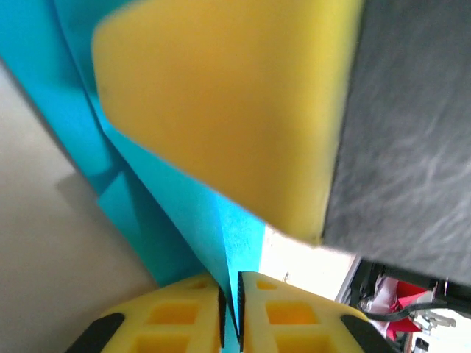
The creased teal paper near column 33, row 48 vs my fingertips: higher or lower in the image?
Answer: In the image, the creased teal paper near column 33, row 48 appears higher than the fingertips.
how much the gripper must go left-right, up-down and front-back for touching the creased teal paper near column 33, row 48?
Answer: 35 mm left, 71 mm up and 15 mm back to reach the creased teal paper near column 33, row 48.
